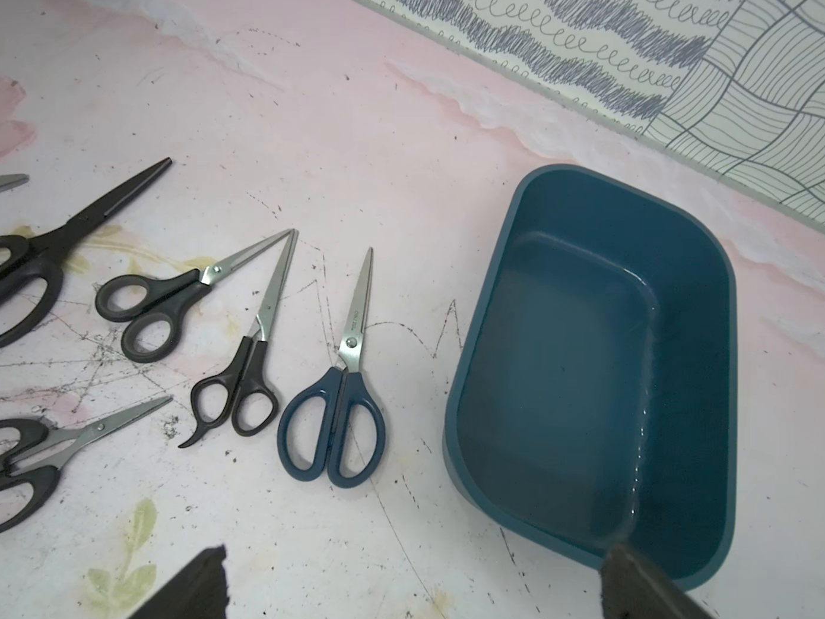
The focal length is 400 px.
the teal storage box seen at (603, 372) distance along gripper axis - 20.2cm
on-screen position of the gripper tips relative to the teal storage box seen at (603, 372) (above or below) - below
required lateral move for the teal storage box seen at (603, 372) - right
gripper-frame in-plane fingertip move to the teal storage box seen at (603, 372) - 14.6cm right, 6.9cm down
